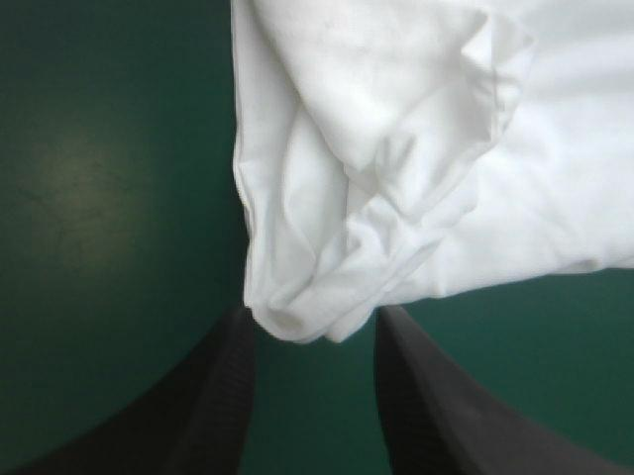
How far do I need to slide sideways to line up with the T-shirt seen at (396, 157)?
About 27 mm right.
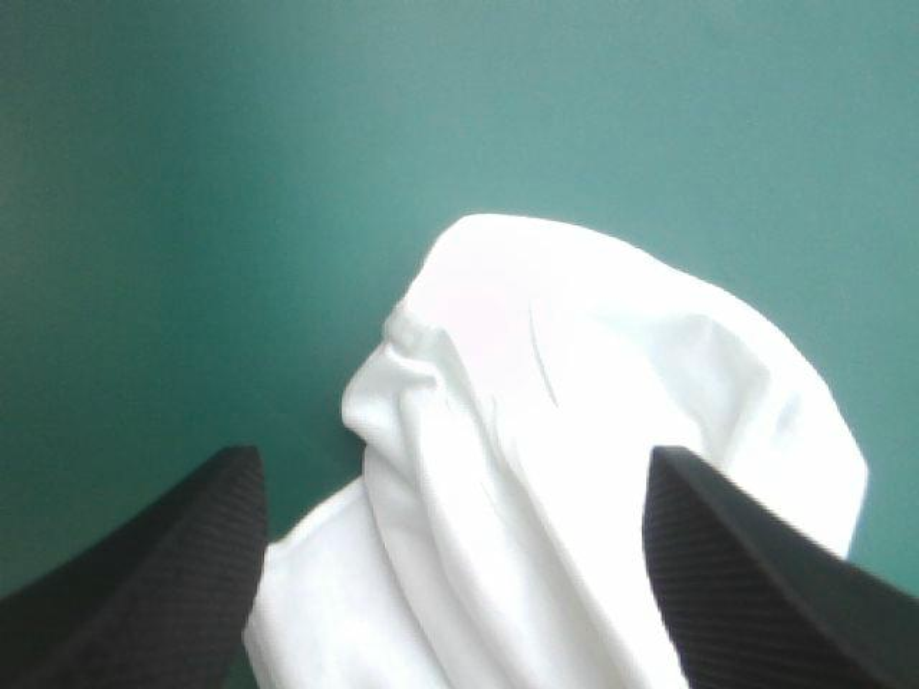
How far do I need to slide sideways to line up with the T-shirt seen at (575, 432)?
About 35 mm right.
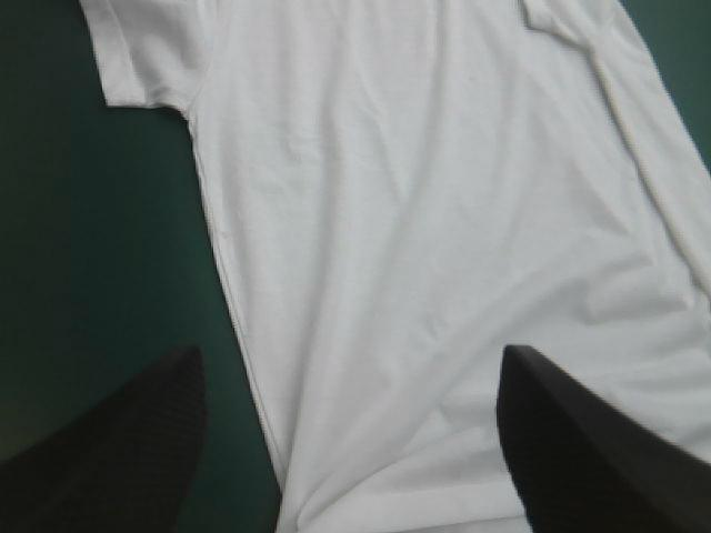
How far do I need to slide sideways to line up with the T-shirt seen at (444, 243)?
About 71 mm right.
